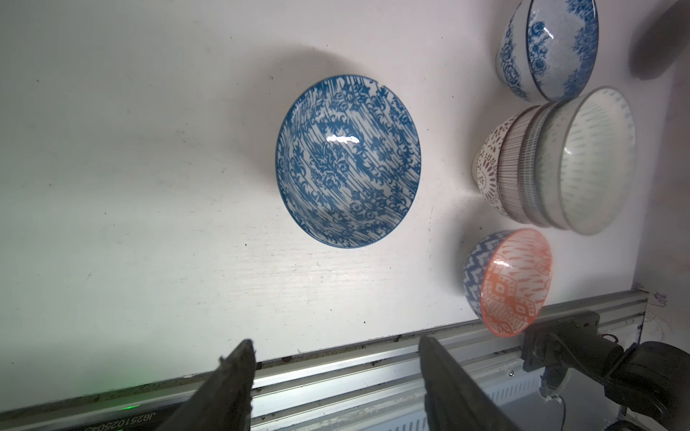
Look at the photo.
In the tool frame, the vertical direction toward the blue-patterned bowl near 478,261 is down.
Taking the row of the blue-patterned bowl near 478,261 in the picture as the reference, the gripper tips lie below it.
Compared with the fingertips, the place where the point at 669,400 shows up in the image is lower.
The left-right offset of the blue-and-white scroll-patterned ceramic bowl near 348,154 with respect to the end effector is 8 mm right.
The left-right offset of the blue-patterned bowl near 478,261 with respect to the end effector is 149 mm right.
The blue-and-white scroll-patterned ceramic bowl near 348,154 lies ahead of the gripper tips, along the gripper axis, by 162 mm.
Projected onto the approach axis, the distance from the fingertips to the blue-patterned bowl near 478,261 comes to 149 mm.
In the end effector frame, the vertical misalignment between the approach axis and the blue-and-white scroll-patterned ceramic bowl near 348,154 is 31 mm up.
